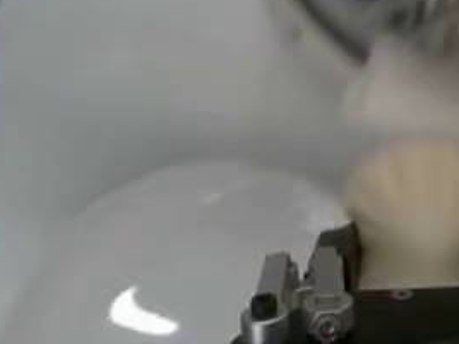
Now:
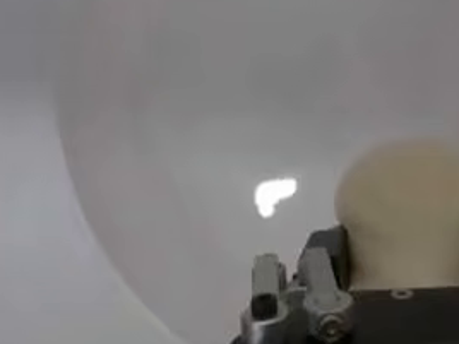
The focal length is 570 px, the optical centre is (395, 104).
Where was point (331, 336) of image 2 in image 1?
on the gripper
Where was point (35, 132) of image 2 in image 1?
out of view
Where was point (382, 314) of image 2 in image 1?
on the gripper
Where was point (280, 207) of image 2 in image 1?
out of view
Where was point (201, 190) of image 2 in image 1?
out of view
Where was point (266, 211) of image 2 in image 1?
out of view
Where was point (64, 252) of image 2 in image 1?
out of view
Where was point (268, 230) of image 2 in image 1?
out of view
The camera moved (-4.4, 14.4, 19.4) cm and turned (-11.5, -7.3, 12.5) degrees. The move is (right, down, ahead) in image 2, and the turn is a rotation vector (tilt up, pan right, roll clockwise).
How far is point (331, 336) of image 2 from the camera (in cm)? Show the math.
Same point in image 1: it moves with the camera, so can't triangulate
Depth ≈ 14.6 cm
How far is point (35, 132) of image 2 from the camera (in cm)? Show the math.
Same point in image 1: out of view, so can't triangulate
Depth ≈ 28.0 cm
